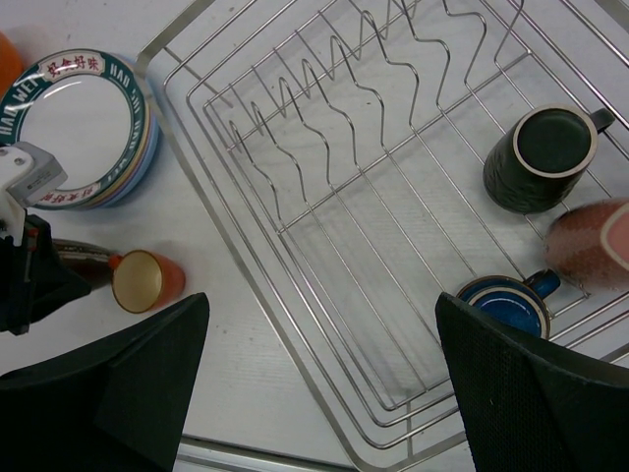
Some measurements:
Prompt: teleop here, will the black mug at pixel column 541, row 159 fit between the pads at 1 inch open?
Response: No

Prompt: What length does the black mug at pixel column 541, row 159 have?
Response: 3.5 inches

